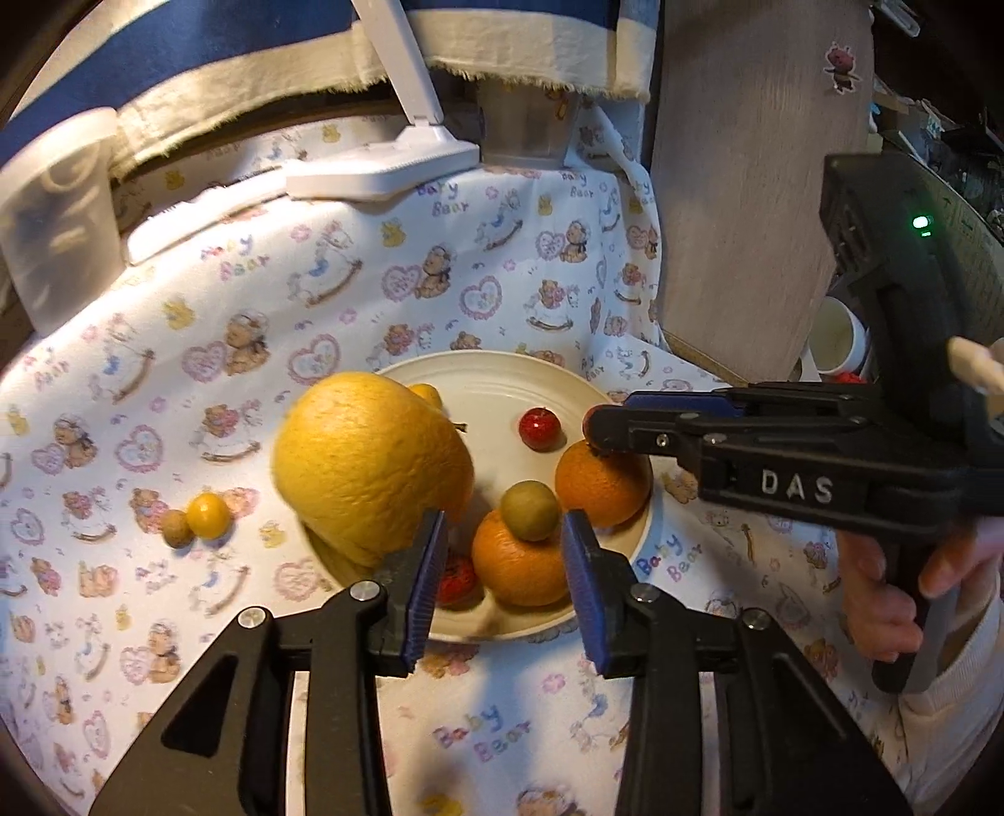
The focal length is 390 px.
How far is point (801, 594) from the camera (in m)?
0.17
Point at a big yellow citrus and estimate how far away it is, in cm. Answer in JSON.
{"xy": [371, 457], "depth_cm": 12.8}
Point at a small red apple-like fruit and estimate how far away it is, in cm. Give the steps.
Position in the image: (539, 429)
Opposite edges: (530, 409), (551, 452)
Span in the image = sqrt((551 - 530)**2 + (452 - 409)**2) = 48 px
Physical span ~ 3.0 cm
Distance from the camera = focal length * physical span / span in the image = 390 * 3.0 / 48 = 24.4 cm
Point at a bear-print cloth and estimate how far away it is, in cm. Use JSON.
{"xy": [376, 294], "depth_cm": 22.4}
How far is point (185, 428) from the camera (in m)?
0.17
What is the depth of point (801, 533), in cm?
20.1
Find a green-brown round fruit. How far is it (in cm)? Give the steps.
Position in the image: (531, 510)
Opposite edges: (508, 528), (554, 494)
Span in the image = sqrt((554 - 508)**2 + (528 - 494)**2) = 57 px
Physical span ~ 2.2 cm
Distance from the camera = focal length * physical span / span in the image = 390 * 2.2 / 57 = 15.1 cm
